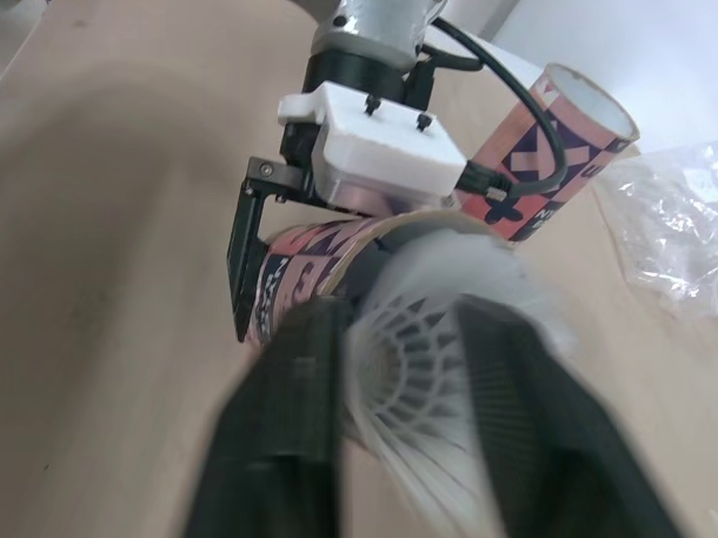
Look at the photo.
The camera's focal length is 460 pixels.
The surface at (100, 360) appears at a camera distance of 20.0 cm.
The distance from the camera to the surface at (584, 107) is 25.4 cm.
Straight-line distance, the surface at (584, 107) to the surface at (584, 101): 1.0 cm.
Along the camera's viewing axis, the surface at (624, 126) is 26.0 cm out.
